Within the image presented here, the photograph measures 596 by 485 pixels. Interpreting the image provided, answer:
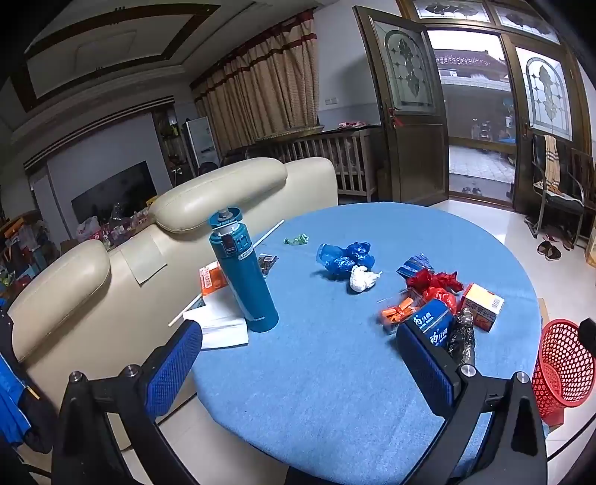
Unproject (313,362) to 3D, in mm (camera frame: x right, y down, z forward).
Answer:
(27, 171, 340)

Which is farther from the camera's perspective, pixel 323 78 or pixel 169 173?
pixel 169 173

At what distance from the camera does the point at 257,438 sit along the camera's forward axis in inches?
9.40

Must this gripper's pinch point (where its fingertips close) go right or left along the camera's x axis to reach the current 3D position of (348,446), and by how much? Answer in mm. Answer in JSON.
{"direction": "right", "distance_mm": 65}

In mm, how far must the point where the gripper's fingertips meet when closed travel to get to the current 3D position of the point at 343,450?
231

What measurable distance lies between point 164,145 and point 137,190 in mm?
1016

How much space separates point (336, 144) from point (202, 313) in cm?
209.1

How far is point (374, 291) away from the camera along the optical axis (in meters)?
0.449

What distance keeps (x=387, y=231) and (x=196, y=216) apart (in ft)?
1.841

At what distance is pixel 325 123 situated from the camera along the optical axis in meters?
2.591

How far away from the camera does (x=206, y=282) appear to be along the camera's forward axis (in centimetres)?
46.6

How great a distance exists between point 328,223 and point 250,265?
1.522ft

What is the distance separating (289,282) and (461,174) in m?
2.907

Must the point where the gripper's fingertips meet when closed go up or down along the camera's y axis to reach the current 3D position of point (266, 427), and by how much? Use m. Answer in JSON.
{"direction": "down", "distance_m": 0.206}

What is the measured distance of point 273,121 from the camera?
2.942 m

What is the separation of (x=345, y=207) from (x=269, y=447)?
32.09 inches

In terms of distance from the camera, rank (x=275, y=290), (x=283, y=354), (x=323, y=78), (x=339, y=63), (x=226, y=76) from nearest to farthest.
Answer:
(x=283, y=354), (x=275, y=290), (x=339, y=63), (x=323, y=78), (x=226, y=76)

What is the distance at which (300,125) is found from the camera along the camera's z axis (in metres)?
2.792

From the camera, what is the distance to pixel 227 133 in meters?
3.589

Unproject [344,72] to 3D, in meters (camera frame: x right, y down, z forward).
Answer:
(0.562, -2.169, 2.023)

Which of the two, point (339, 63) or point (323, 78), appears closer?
point (339, 63)

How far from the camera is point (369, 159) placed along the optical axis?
1.992 metres

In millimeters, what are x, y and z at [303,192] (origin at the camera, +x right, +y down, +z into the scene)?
(24, -271, 946)

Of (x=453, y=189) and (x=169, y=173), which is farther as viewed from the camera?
(x=169, y=173)

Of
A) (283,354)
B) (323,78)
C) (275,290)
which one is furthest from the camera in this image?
(323,78)

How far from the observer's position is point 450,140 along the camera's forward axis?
1883mm

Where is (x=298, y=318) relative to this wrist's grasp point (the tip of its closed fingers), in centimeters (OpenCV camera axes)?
(0.3, 8.6, 30.2)
